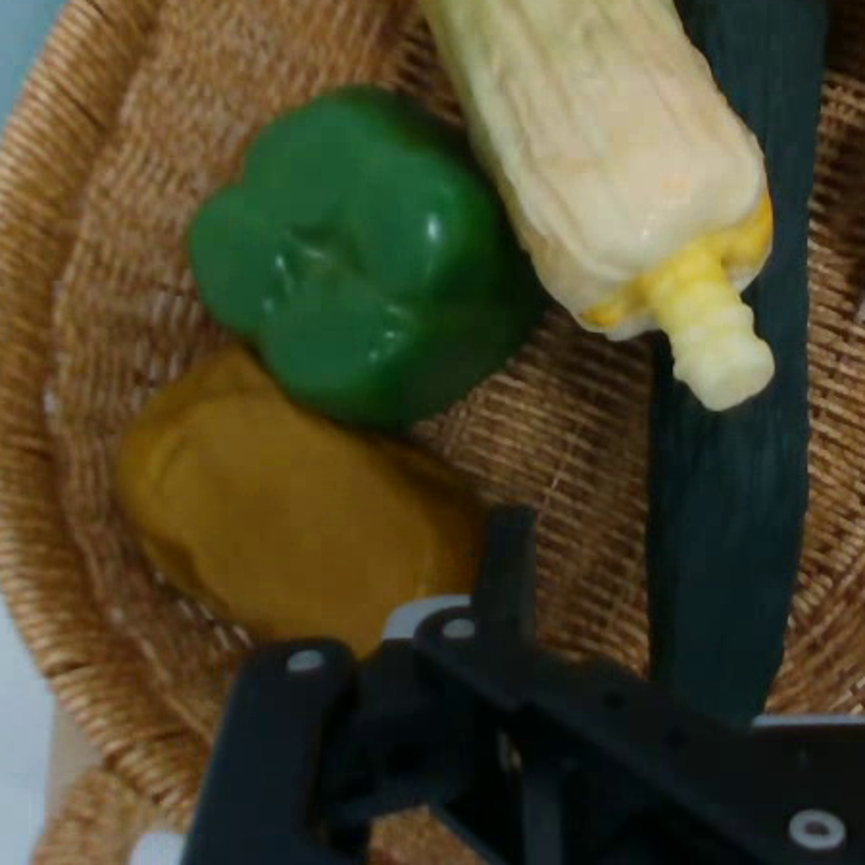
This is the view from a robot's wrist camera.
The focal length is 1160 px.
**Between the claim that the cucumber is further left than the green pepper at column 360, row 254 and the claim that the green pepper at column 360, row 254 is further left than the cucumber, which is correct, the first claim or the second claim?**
The second claim

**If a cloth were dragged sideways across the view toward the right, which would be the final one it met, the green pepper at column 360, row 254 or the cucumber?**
The cucumber

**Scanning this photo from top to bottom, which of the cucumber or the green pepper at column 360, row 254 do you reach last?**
The cucumber

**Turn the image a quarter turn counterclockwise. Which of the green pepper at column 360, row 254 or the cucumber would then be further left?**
The green pepper

